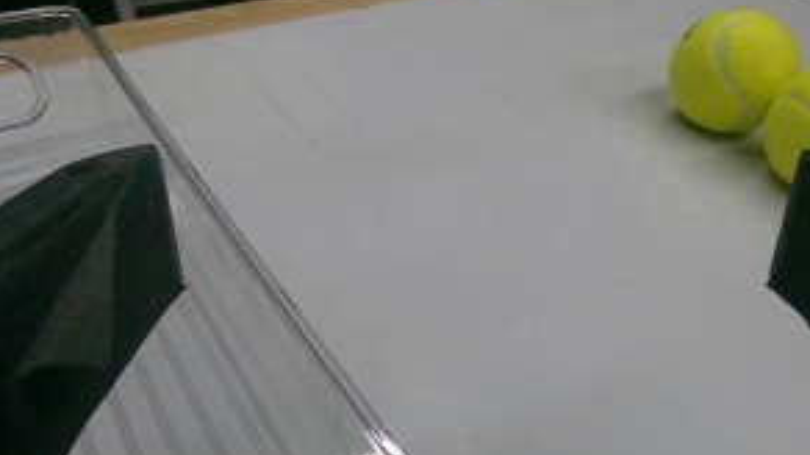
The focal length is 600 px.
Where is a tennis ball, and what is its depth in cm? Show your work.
Position in the image: (733, 56)
Opposite edges: (691, 121), (767, 15)
Size in pixels = sqrt((767 - 691)^2 + (121 - 15)^2) = 130 px
Real size ≈ 6.5 cm
Depth = focal length * real size / size in pixels = 600 * 6.5 / 130 = 30.0 cm
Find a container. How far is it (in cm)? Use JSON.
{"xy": [237, 445], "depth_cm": 18.0}
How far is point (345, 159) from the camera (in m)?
0.300
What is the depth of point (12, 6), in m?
1.354
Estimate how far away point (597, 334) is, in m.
0.223
